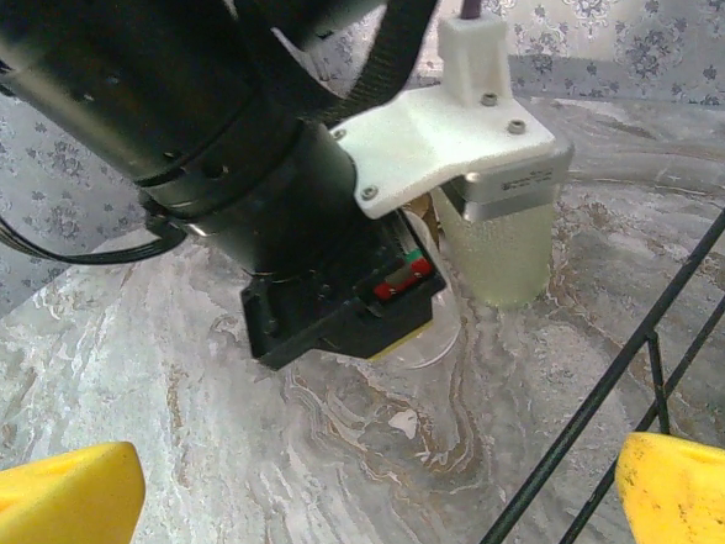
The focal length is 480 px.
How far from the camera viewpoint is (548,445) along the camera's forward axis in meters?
0.28

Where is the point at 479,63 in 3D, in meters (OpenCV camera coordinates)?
(0.042, -0.075, 0.174)

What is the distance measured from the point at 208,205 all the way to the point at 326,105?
4.6 cm

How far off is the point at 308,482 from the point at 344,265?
0.21m

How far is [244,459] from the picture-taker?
1.118 ft

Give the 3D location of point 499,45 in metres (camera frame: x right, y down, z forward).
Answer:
(0.049, -0.082, 0.172)

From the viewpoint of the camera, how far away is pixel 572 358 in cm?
31.3

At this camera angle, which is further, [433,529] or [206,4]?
[433,529]

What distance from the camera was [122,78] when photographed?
10.8cm

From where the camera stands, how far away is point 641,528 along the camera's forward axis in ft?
0.28

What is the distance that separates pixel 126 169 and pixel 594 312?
309mm

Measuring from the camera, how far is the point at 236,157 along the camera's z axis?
13.1 centimetres

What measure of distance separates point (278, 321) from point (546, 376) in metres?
0.22

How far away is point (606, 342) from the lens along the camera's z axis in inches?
12.33

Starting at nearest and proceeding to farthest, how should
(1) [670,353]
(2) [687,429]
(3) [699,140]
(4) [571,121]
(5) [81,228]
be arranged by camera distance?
(2) [687,429], (1) [670,353], (3) [699,140], (4) [571,121], (5) [81,228]

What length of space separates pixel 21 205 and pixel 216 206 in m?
0.63

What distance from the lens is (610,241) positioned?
37.2 centimetres

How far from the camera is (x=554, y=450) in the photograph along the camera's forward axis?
6.44 inches

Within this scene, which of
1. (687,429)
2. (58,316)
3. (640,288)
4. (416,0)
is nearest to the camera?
(416,0)

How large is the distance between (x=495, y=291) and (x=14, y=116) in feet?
2.01

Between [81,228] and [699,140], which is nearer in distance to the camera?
[699,140]

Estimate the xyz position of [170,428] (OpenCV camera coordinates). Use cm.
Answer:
(-15.2, 12.5, 38.3)

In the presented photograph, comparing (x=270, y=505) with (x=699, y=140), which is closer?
(x=270, y=505)
